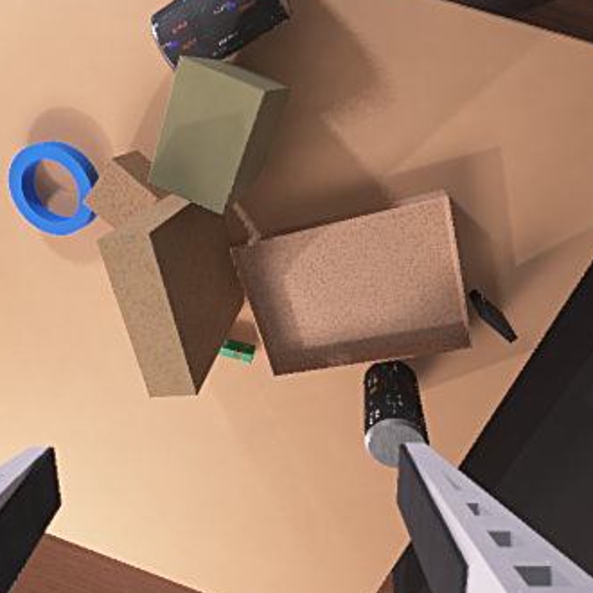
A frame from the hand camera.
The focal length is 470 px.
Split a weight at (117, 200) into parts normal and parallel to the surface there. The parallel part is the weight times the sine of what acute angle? 0°.
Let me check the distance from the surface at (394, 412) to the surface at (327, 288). 16.0 centimetres.
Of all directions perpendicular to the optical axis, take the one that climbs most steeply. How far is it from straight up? 64°.
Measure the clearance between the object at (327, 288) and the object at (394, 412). 1.4 centimetres.
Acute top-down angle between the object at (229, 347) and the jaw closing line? 12°.
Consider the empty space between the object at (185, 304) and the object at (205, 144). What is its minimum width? 2.3 centimetres.
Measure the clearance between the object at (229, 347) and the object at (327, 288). 1.7 centimetres.
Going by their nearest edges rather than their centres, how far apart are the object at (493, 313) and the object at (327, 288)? 0.7 centimetres.
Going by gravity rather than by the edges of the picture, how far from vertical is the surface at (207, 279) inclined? 0°.
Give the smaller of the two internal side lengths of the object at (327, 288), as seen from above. 17.5 centimetres.
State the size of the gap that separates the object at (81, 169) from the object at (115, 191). 1.0 centimetres.
